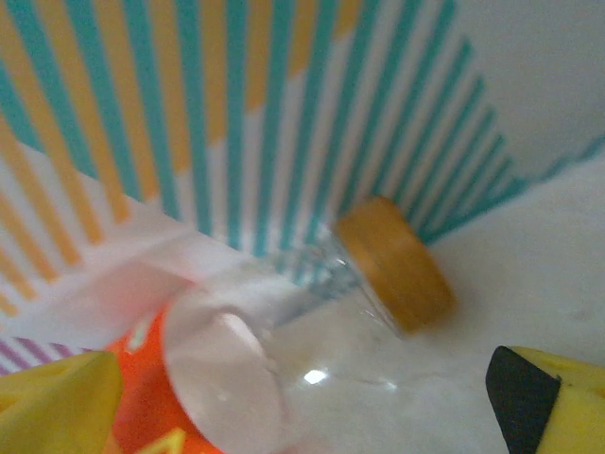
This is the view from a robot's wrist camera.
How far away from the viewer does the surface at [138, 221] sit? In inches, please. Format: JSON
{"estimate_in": 4.1}
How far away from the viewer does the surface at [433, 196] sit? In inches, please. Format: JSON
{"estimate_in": 4.8}
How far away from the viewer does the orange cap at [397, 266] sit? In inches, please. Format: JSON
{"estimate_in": 4.5}
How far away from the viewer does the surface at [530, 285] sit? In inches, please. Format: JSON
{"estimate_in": 4.2}
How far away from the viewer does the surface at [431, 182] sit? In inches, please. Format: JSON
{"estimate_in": 4.6}
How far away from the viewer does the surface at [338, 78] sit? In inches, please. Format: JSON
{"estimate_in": 3.3}
